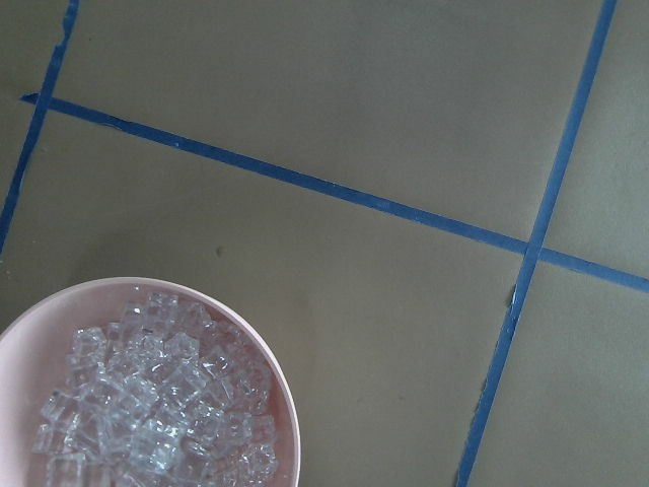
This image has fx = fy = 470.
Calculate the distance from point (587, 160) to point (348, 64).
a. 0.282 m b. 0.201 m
b
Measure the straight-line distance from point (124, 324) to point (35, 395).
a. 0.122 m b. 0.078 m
b
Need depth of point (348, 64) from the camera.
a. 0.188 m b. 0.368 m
b
